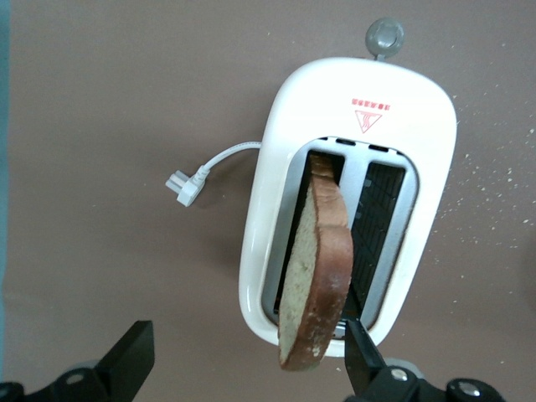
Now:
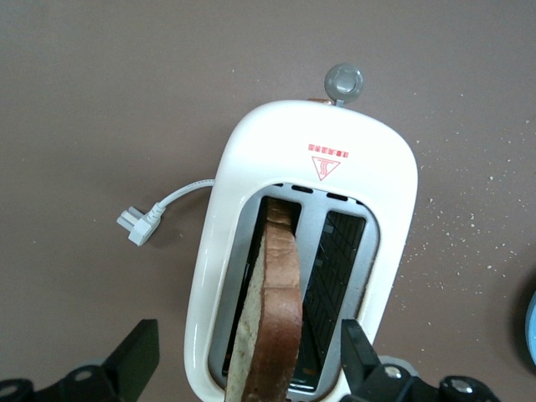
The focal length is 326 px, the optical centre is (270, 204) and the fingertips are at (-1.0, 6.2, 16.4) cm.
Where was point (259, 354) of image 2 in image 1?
[317, 279]
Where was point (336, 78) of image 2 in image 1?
[377, 33]
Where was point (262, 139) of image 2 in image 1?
[308, 95]
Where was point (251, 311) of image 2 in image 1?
[304, 251]
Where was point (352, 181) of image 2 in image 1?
[393, 132]
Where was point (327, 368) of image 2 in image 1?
[367, 307]
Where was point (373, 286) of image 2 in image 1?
[411, 232]
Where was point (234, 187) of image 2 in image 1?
[283, 142]
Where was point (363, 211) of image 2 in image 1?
[403, 161]
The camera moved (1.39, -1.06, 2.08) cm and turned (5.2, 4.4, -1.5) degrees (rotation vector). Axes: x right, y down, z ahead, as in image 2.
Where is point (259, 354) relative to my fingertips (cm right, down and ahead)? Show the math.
In image 1: (317, 279)
Lens distortion: small
Without the rotation = (317, 279) rotated by (-5.2, -4.4, 1.5) degrees = (290, 311)
Shift in y = 311 - 354 = -43 px
Pixels from centre = 311 - 204 = 107 px
Depth = (focal length * move down - pixels from centre * move ahead) / shift = (326 * (-1.06) - 107 * 2.08) / (-43) = (-345.56 - 222.56) / (-43) = -568.12 / (-43) = 13.2 cm
Right of the camera = (x - centre x) * depth / focal length = (259 - 270) * 13.2 / 326 = -0.4 cm
Down from the camera = (y - centre y) * depth / focal length = (354 - 204) * 13.2 / 326 = 6.1 cm
From the fingertips = (right, down, depth) - fingertips = (-0.4, 6.1, 13.2) - (-1.0, 6.2, 16.4) = (0.6, -0.1, -3.2) cm
Between the fingers? maybe
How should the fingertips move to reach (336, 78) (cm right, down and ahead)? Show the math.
In image 1: (377, 33)
Lens distortion: small
Without the rotation = (377, 33) rotated by (-5.2, -4.4, 1.5) degrees = (350, 75)
Shift in x = 350 - 336 = 14 px
Pixels from centre = 350 - 270 = 80 px
Depth = (focal length * move right - pixels from centre * move ahead) / shift = (326 * 1.39 - 80 * 2.08) / 14 = (453.14 - 166.4) / 14 = 286.74 / 14 = 20.5 cm
Right of the camera = (x - centre x) * depth / focal length = (336 - 270) * 20.5 / 326 = 4.2 cm
Down from the camera = (y - centre y) * depth / focal length = (78 - 204) * 20.5 / 326 = -7.9 cm
From the fingertips = (right, down, depth) - fingertips = (4.2, -7.9, 20.5) - (-1.0, 6.2, 16.4) = (5.2, -14.1, 4.1) cm
Between the fingers? no
